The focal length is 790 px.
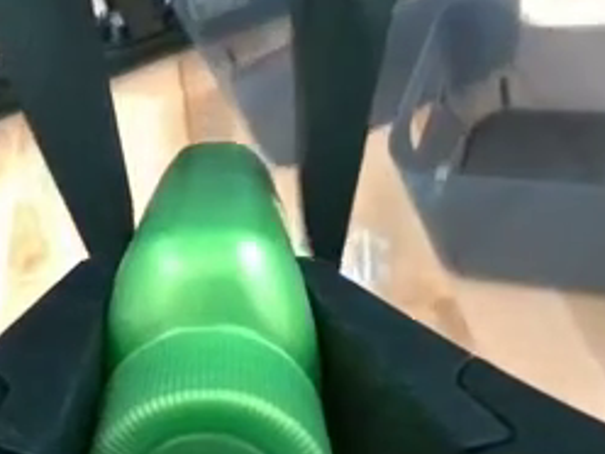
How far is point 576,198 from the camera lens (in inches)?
13.85

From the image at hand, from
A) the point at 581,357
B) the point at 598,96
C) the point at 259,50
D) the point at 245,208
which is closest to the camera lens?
the point at 245,208

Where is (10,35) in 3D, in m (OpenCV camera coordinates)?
(-0.044, -0.029, 0.112)

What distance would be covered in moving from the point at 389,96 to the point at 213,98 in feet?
0.479

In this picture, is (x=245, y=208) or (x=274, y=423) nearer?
(x=274, y=423)

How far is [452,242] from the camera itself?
1.346 ft

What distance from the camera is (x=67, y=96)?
0.116 metres

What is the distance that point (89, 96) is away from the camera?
0.382 ft

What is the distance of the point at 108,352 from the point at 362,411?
0.027 metres

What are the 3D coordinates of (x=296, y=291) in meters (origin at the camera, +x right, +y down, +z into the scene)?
(-0.001, 0.007, 0.092)

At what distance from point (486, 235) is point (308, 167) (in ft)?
0.931

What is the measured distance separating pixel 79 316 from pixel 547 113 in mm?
442

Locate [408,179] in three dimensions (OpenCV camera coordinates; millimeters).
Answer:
(46, -23, 385)

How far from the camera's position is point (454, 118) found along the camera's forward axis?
479 millimetres

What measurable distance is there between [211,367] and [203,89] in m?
0.541

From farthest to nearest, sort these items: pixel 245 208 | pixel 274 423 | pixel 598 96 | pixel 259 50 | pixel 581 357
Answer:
pixel 259 50 > pixel 598 96 > pixel 581 357 > pixel 245 208 > pixel 274 423

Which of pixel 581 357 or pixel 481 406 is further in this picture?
pixel 581 357

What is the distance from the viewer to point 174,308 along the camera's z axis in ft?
0.271

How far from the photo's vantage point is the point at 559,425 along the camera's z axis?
69 millimetres

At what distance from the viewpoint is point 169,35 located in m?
0.630

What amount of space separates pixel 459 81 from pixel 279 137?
4.26 inches

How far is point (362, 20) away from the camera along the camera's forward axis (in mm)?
118

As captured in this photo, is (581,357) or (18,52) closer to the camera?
(18,52)
